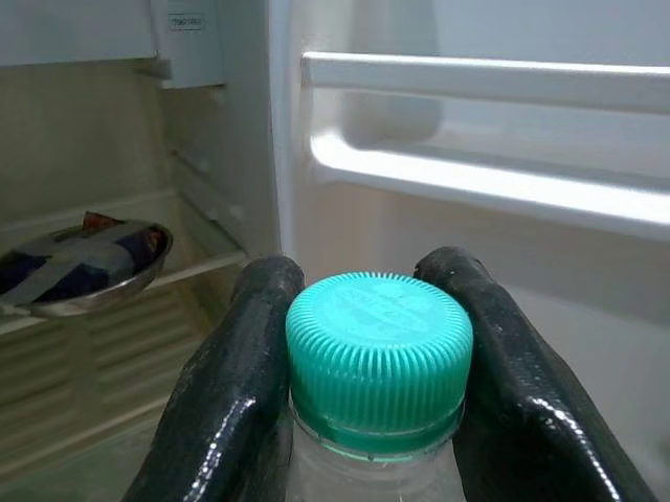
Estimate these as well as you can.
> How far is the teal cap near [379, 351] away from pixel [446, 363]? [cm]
1.0 cm.
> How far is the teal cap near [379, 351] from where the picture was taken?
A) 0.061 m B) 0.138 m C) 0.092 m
A
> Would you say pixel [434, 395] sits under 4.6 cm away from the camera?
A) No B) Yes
A
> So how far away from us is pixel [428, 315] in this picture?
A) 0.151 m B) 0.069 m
B
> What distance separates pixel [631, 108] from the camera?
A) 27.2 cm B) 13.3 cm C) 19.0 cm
B
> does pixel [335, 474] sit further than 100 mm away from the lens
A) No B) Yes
A
